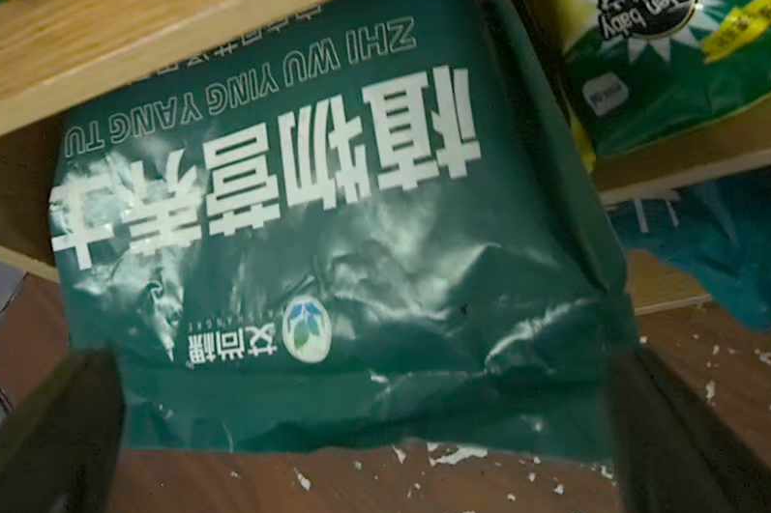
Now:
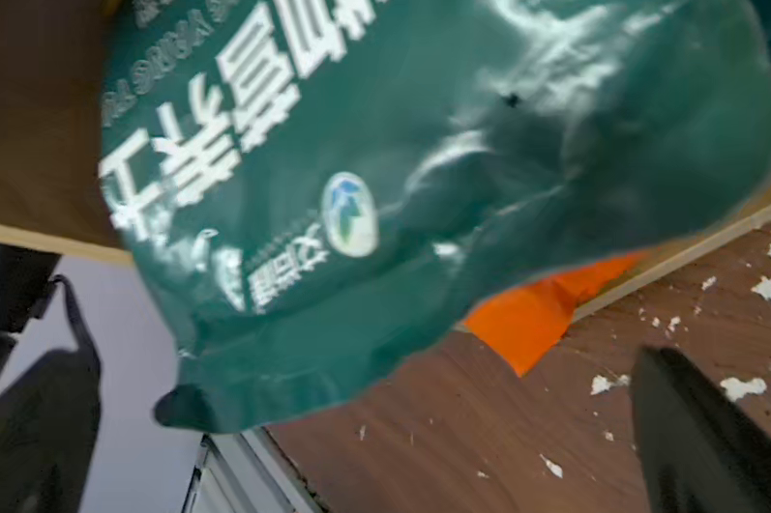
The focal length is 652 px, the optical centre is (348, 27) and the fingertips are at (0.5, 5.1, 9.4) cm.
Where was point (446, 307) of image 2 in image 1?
[365, 419]
